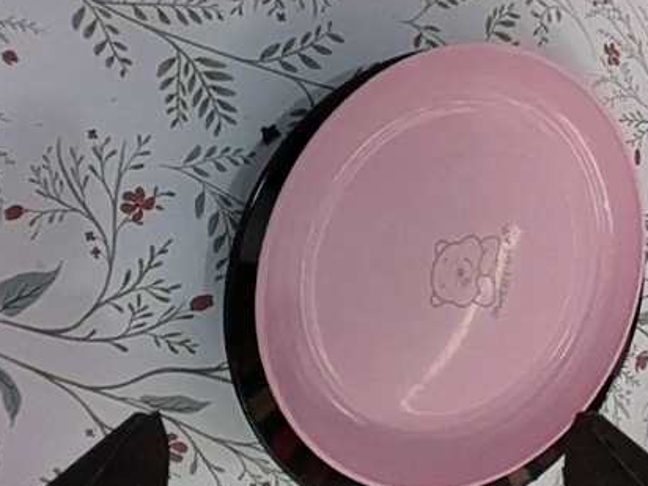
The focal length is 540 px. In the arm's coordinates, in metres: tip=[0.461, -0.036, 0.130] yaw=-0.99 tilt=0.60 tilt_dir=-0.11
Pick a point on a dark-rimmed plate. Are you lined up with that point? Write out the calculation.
Dark-rimmed plate: pixel (250, 324)
Going straight down, the gripper lands at: (263, 329)
Error right in the image ≈ -0.001 m
Error up in the image ≈ -0.002 m
Image right, in the arm's axes = (cos(yaw), sin(yaw)) = (cos(-0.99), sin(-0.99)) = (0.549, -0.836)
Image up, in the arm's axes = (-sin(yaw), cos(yaw)) = (0.836, 0.549)
Move = error right × image right + error up × image up = -0.001 × (0.549, -0.836) + (-0.002) × (0.836, 0.549) = (-0.002, 0.000) m
Target = tip + move = (0.461, -0.036) + (-0.002, 0.000) = (0.459, -0.036) m
Length of the move = √((-0.002)² + 0.000²) = 0.002 m
Lined up (within 0.02 m)? 0.002 < 0.02, so yes
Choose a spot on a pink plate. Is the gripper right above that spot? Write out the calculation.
Pink plate: pixel (456, 279)
Going straight down, the gripper lands at: (263, 329)
Error right in the image ≈ 0.097 m
Error up in the image ≈ 0.004 m
Image right, in the arm's axes = (cos(yaw), sin(yaw)) = (cos(-0.99), sin(-0.99)) = (0.549, -0.836)
Image up, in the arm's axes = (-sin(yaw), cos(yaw)) = (0.836, 0.549)
Move = error right × image right + error up × image up = 0.097 × (0.549, -0.836) + 0.004 × (0.836, 0.549) = (0.057, -0.079) m
Target = tip + move = (0.461, -0.036) + (0.057, -0.079) = (0.518, -0.115) m
Length of the move = √(0.057² + (-0.079)²) = 0.097 m
Lined up (within 0.02 m)? 0.097 ≥ 0.02, so no
